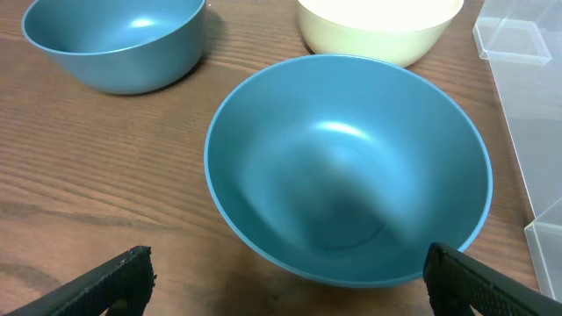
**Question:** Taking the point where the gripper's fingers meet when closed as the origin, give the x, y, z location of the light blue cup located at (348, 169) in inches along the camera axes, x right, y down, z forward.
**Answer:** [2.1, -1.0, 5.3]

